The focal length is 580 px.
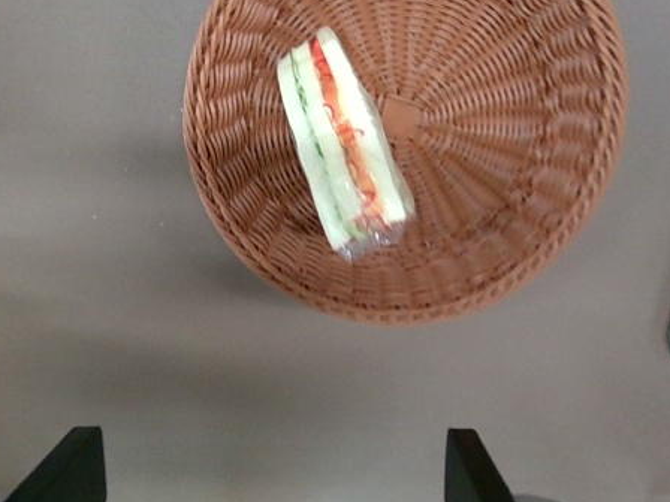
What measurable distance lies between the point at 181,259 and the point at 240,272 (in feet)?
0.159

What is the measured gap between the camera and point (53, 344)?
0.494 meters

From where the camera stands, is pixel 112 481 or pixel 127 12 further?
pixel 112 481

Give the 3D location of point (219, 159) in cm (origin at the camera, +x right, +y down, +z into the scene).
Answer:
(-8.0, -6.4, 40.0)

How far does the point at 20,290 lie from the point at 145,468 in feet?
0.667

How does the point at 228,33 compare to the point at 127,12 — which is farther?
the point at 127,12

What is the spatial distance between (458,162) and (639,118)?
145 millimetres

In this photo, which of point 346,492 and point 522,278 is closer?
point 522,278

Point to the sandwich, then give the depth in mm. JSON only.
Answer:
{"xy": [341, 160], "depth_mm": 344}

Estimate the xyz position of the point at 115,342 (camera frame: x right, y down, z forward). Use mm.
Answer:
(-189, 79, 496)

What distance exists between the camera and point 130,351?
1.638 feet

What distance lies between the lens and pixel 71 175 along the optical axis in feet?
1.459

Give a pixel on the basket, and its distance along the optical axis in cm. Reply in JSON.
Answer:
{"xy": [513, 109], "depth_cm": 42.3}

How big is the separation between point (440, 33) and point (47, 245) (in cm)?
34.5

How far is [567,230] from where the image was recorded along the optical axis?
1.354 ft

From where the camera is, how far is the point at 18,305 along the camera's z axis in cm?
48.1

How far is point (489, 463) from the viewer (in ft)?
0.423

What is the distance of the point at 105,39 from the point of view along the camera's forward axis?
411 mm

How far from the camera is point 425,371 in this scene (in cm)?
51.6
